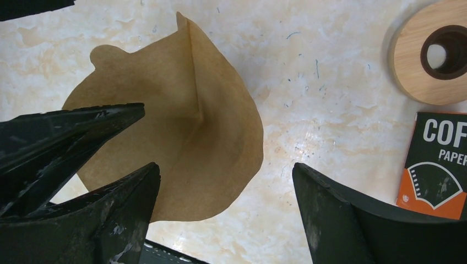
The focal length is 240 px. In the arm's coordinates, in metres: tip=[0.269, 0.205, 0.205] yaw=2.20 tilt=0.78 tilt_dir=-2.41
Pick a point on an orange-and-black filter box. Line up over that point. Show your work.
Orange-and-black filter box: at (432, 195)
Where the gripper would land: (242, 135)
Error right in the image ≈ 0.221 m
Error up in the image ≈ -0.060 m
Image right, in the arm's axes = (cos(yaw), sin(yaw)) = (cos(2.20), sin(2.20)) = (-0.589, 0.808)
Image up, in the arm's axes = (-sin(yaw), cos(yaw)) = (-0.808, -0.589)
Move = error right × image right + error up × image up = 0.221 × (-0.589, 0.808) + (-0.060) × (-0.808, -0.589) = (-0.082, 0.214) m
Target = tip + move = (0.269, 0.205) + (-0.082, 0.214) = (0.187, 0.419) m
Distance to move = √((-0.082)² + 0.214²) = 0.229 m
Lined up before the move (within 0.02 m)? 0.229 ≥ 0.02, so no
